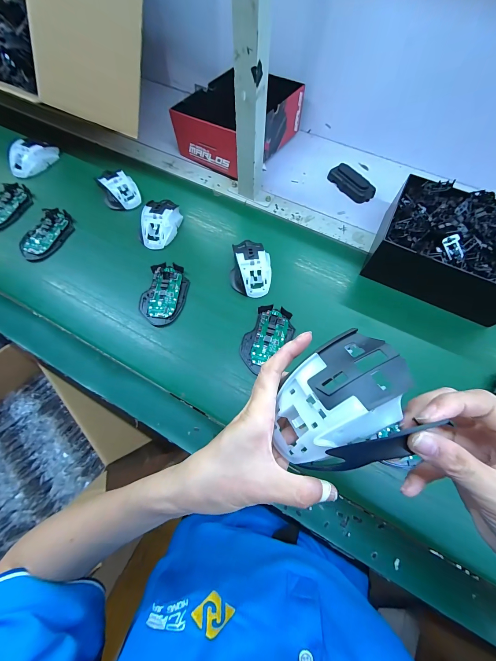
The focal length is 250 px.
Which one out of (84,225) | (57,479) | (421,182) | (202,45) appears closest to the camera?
(421,182)

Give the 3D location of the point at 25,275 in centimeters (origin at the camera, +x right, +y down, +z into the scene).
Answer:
(-40.5, -10.0, 45.7)

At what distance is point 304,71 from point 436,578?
87.9 centimetres

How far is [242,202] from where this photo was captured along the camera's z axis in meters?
0.533

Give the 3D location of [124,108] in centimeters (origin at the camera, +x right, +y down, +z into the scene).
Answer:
(-22.7, -40.7, 46.1)

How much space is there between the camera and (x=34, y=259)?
0.461m

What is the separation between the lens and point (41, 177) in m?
0.537

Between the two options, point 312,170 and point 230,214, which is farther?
point 312,170

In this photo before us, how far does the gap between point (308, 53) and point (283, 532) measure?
0.859 meters

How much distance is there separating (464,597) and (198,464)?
37.2 cm

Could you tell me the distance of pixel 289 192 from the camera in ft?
1.787

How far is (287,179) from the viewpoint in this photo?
1.841 ft

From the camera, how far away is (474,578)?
295 mm

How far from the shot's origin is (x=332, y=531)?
12.27 inches

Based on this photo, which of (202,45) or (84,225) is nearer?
(84,225)

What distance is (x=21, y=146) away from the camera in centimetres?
52.7

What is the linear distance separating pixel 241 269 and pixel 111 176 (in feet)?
1.119

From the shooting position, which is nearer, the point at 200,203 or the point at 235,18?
the point at 235,18

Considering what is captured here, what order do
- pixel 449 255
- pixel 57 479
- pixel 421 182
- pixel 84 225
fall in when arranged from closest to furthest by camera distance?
pixel 449 255, pixel 421 182, pixel 84 225, pixel 57 479

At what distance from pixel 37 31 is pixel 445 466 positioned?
2.511 feet

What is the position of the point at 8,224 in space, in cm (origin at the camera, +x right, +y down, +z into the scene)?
(-46.5, -20.6, 48.7)

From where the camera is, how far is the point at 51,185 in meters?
0.528

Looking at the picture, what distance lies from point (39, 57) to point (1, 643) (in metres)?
0.738
